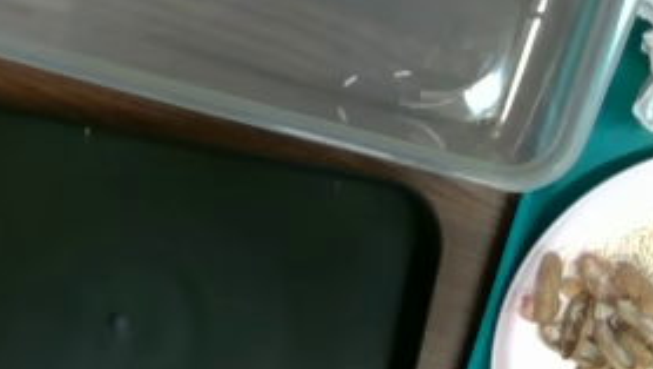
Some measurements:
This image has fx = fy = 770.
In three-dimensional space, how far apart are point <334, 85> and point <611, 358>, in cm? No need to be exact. 16 centimeters.
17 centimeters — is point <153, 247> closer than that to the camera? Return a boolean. False
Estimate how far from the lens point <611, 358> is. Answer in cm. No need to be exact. 31 centimeters.
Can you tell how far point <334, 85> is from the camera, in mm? 324 millimeters.
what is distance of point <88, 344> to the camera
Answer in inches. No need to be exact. 14 inches.
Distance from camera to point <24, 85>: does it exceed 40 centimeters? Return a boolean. False
